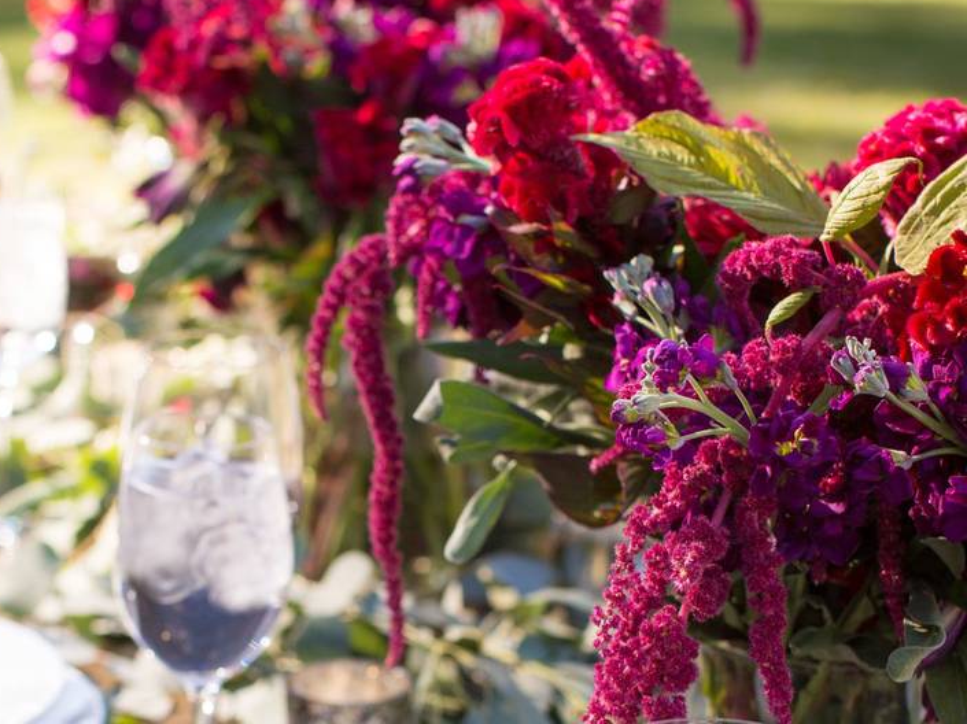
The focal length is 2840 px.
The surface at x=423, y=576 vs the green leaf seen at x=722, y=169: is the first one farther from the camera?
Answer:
Yes.
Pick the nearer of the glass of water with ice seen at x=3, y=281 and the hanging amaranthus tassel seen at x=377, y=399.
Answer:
hanging amaranthus tassel
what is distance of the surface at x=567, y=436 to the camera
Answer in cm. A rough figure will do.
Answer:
140
